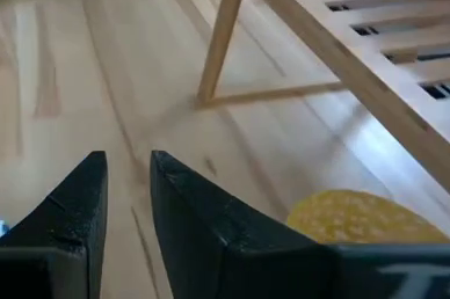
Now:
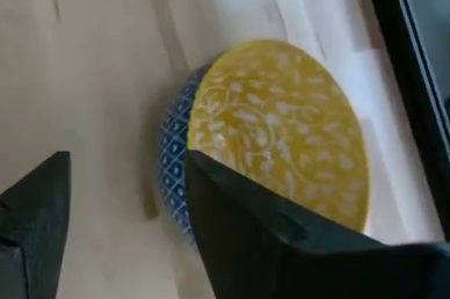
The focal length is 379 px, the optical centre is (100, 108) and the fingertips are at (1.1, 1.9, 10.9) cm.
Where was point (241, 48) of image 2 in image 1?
[318, 195]
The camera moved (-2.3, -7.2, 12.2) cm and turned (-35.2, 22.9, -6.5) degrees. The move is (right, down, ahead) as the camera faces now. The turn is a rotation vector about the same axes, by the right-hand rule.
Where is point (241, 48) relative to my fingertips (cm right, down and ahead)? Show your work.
In image 1: (318, 195)
Lens distortion: small
Without the rotation = (318, 195) rotated by (35.2, -22.9, 6.5) degrees = (151, -31)
Disparity in x = 151 - 241 = -90 px
Pixels from centre = 151 - 100 = 51 px
Depth = (focal length * move right - pixels from centre * move ahead) / disparity = (379 * (-2.3) - 51 * 12.2) / (-90) = (-871.7 - 622.2) / (-90) = -1493.9 / (-90) = 16.6 cm
Right of the camera = (x - centre x) * depth / focal length = (241 - 100) * 16.6 / 379 = 6.2 cm
Down from the camera = (y - centre y) * depth / focal length = (48 - 108) * 16.6 / 379 = -2.6 cm
From the fingertips = (right, down, depth) - fingertips = (6.2, -2.6, 16.6) - (1.1, 1.9, 10.9) = (5.1, -4.5, 5.7) cm
Between the fingers? no
